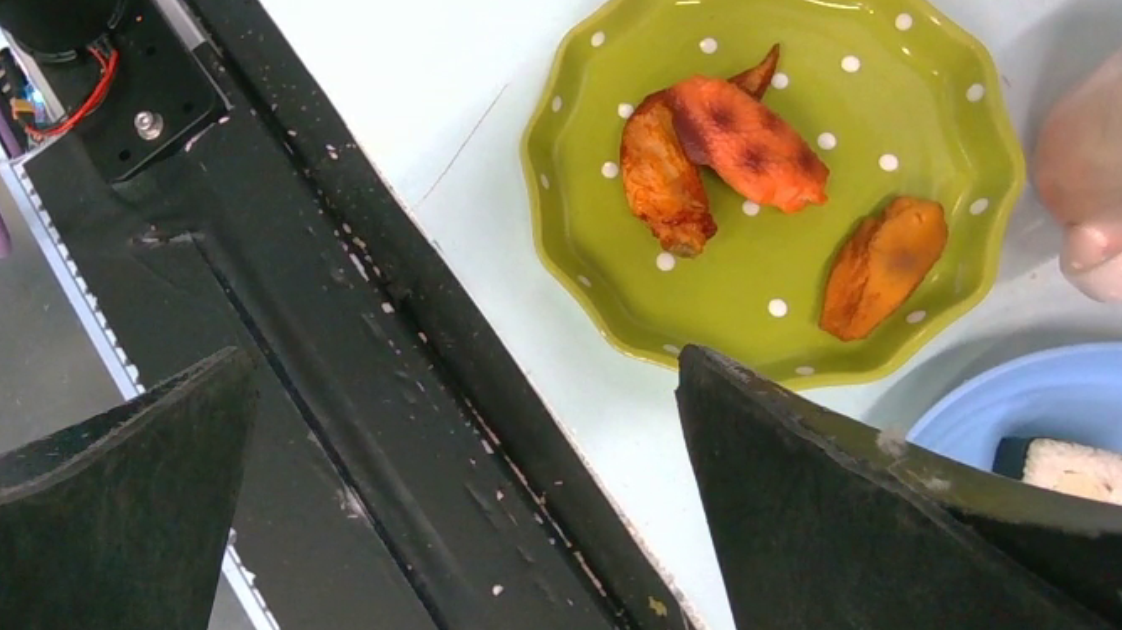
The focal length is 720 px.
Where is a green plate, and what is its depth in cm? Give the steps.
Pixel: (884, 91)
Endpoints: (534, 114), (1008, 217)
Size in the image = √((1008 − 534)² + (217 − 114)²) = 485 px
Real size ≈ 19.0 cm
Distance from the camera = focal length × real size ÷ size in the image = 720 × 19.0 ÷ 485 = 28.2 cm
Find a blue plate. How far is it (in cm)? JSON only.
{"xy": [1087, 393], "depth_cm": 27.2}
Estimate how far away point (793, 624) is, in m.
0.10
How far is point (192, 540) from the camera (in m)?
0.11
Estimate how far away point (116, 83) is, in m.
0.37
